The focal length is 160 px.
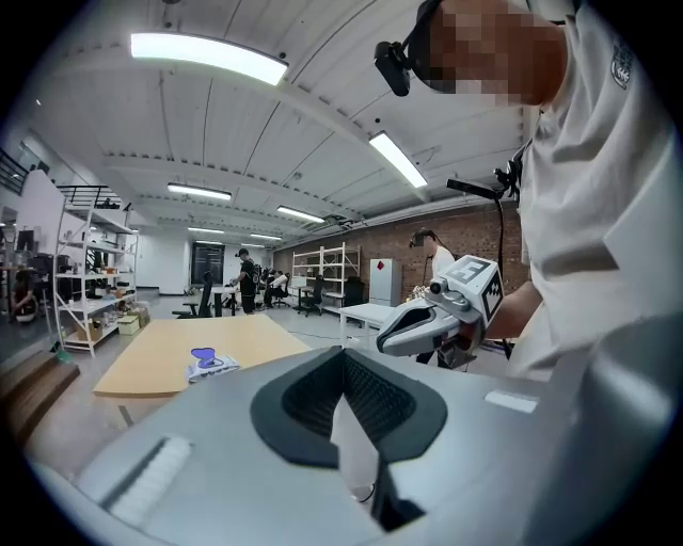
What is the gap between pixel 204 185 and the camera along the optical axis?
2.658 metres

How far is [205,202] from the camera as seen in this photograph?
350.2 centimetres

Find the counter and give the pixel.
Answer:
(148, 367)

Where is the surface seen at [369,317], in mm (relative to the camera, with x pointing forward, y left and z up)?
(1670, -313, -515)

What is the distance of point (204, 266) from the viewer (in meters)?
5.057

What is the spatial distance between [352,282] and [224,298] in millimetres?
4438

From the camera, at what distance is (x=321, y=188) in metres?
3.309

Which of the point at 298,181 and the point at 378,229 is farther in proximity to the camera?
the point at 378,229

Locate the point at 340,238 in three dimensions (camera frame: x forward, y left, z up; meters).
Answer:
(5.596, -0.012, 1.104)

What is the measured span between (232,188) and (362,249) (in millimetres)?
3841

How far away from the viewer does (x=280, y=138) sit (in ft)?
5.871

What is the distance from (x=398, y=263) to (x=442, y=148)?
247.6 cm

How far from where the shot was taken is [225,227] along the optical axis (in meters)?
5.125

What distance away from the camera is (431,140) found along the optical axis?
166.6 cm

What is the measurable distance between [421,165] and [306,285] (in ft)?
16.047

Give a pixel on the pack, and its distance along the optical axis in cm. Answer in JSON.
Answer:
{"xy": [212, 365], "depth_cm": 52.9}

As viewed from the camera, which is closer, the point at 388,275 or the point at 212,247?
the point at 388,275

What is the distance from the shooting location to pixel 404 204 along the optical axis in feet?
12.727

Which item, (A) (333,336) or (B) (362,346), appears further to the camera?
(A) (333,336)
